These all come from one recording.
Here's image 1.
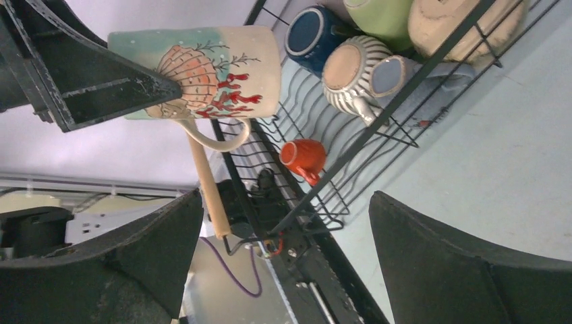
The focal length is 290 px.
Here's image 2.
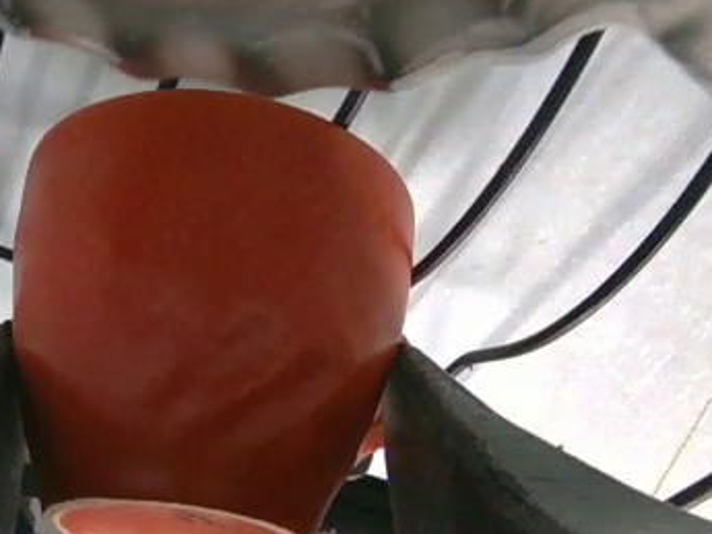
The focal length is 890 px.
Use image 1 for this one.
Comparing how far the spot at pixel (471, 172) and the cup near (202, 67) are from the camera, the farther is the spot at pixel (471, 172).
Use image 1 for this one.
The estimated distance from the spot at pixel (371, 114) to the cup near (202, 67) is 20.9 cm.
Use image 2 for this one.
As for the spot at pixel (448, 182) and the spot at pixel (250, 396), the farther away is the spot at pixel (448, 182).
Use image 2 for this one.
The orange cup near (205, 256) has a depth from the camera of 11.5 cm.
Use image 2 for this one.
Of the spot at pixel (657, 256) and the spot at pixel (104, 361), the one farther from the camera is the spot at pixel (657, 256).
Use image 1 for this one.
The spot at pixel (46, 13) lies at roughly 18.0 cm from the camera.
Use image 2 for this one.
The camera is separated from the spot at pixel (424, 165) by 18.4 cm.
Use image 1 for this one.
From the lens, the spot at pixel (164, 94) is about 23.1 cm away.
